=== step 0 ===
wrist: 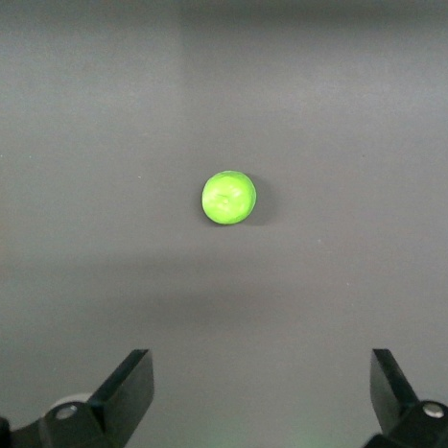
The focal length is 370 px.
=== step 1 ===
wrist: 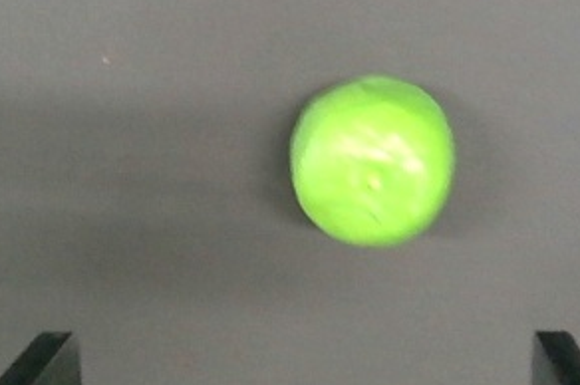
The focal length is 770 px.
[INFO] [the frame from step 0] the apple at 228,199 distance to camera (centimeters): 50.8
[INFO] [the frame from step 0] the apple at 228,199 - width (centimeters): 7.6
